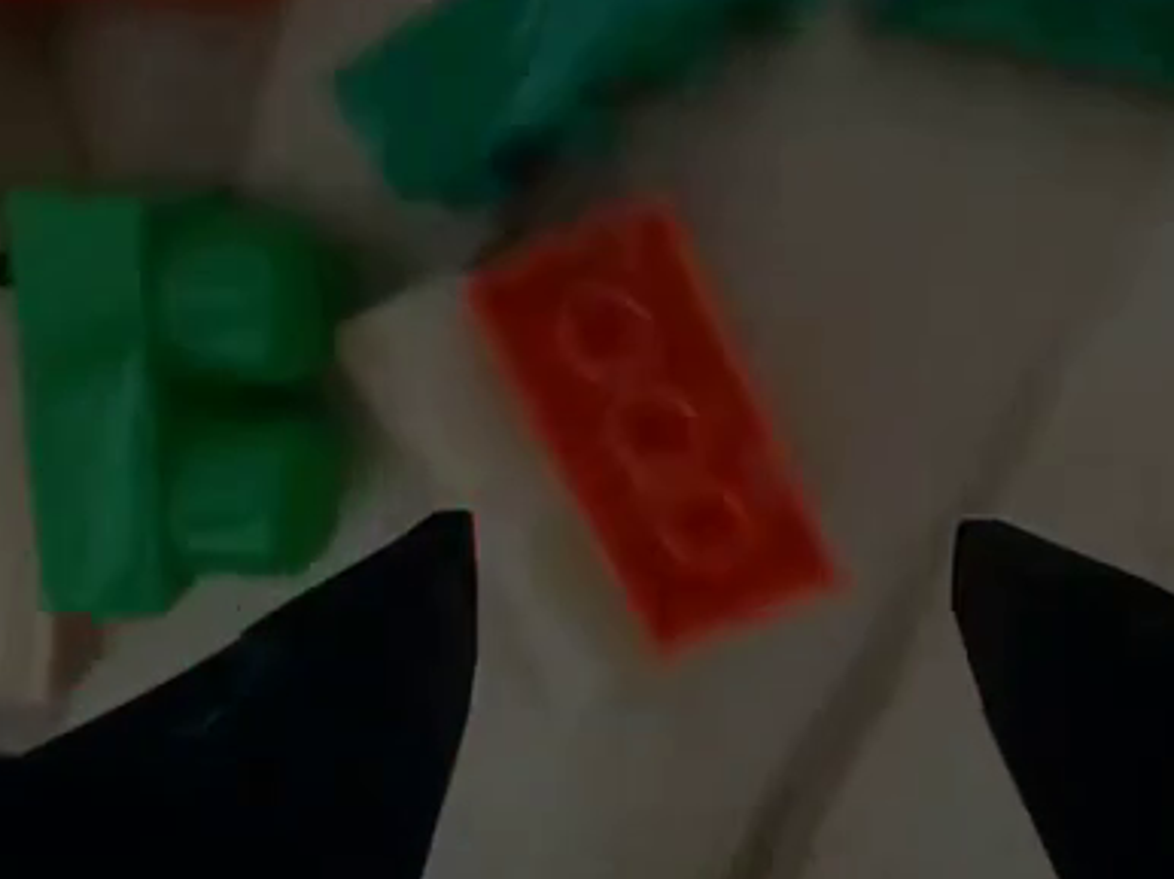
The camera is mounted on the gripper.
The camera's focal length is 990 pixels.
**Guess how far the flat-lying orange brick located at [655, 427] is from the lens. Reply in plain English.**
Approximately 141 mm.

**The green brick located at [156, 396] is how far from the camera? Reply in plain English.**
Roughly 131 mm from the viewpoint.

**In the real world, how wide is the flat-lying orange brick located at [655, 427]? Reply in plain English.**
30 mm wide.

**how long the flat-lying orange brick located at [655, 427] is? Reply in plain English.**
About 62 mm, I think.

